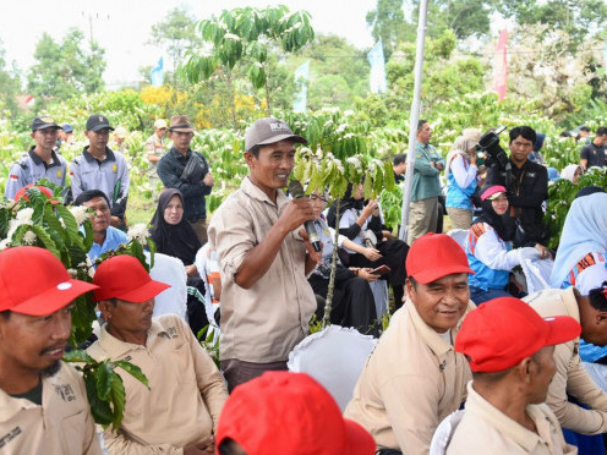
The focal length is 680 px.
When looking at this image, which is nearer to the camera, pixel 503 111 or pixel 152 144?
pixel 152 144

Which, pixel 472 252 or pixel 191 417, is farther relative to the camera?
pixel 472 252

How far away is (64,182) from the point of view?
5883 millimetres

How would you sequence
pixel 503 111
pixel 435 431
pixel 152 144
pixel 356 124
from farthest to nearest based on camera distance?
pixel 503 111 → pixel 152 144 → pixel 356 124 → pixel 435 431

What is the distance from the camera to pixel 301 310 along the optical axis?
2.97 meters

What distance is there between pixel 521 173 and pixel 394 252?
1349mm

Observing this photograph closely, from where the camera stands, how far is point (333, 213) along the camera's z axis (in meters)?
5.41

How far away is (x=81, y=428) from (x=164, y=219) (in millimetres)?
3166

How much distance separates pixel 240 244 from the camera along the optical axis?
2.78 meters

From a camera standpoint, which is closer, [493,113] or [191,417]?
[191,417]

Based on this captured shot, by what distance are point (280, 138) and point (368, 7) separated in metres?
51.6

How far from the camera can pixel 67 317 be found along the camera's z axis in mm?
1823

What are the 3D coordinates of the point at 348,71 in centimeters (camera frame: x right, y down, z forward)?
(287, -1007, 4369)

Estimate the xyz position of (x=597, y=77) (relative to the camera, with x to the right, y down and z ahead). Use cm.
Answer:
(1088, -557, 2558)

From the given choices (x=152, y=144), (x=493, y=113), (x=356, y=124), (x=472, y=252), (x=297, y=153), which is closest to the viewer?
(x=297, y=153)

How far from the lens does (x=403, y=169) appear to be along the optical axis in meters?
8.11

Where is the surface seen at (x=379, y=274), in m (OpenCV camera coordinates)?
(0.56, 0.34, 5.01)

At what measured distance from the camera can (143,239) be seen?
2.80m

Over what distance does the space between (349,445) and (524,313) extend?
798 mm

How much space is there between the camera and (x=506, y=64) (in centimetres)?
2207

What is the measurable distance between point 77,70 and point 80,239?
107 feet

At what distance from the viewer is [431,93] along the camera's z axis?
19.1m

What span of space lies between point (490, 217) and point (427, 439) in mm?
3627
